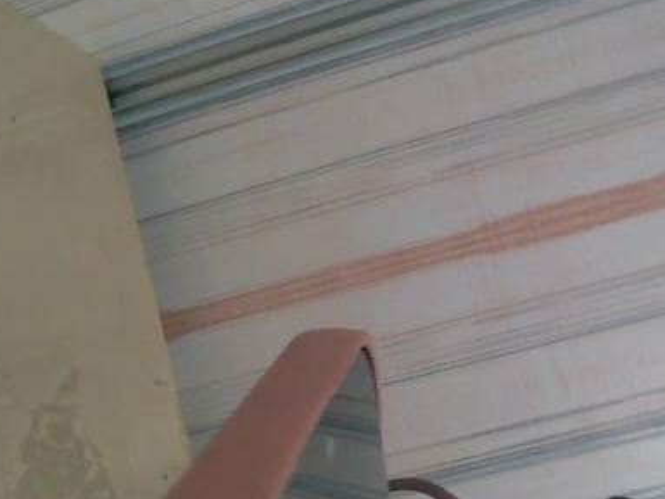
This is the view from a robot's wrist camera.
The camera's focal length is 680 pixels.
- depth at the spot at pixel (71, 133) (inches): 25
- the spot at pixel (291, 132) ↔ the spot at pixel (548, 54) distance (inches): 11
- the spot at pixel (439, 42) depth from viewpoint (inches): 28
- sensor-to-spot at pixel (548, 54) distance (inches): 27
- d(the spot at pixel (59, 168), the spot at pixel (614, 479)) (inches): 23
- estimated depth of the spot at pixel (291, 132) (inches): 29
